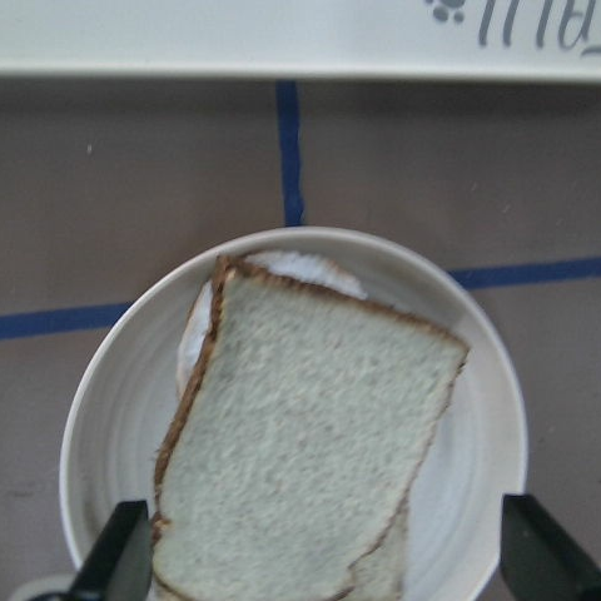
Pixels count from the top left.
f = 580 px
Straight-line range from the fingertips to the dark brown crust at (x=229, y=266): 9 centimeters.
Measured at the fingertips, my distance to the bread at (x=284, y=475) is 7 centimeters.
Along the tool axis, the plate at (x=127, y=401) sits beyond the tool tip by 8 centimeters.
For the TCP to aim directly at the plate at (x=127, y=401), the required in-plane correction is 7 centimeters left and 1 centimeter up.
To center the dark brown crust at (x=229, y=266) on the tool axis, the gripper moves 3 centimeters left and 6 centimeters up.
